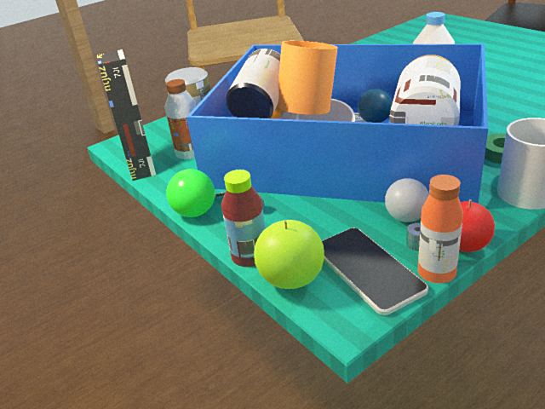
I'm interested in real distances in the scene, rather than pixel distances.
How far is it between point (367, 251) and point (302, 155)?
17.0 centimetres

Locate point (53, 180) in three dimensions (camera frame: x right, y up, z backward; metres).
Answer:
(-0.929, 0.103, -2.300)

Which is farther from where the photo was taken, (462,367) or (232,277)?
(462,367)

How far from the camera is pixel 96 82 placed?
2.491 meters

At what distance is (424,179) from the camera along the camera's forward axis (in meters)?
0.716

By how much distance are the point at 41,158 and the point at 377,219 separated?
213.0 cm

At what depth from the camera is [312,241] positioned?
0.601m

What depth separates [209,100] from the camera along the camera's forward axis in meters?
0.826

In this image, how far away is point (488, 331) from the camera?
1.406 meters

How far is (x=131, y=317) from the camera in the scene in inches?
62.25

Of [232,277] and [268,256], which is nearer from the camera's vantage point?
[268,256]

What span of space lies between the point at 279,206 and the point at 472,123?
38.0cm

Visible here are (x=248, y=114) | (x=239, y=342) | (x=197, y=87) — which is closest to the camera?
(x=248, y=114)

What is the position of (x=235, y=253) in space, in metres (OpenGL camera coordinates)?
(-0.045, -0.060, -0.667)

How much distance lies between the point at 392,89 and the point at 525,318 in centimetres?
81.9

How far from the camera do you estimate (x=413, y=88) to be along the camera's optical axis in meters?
0.698

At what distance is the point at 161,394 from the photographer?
4.429 feet
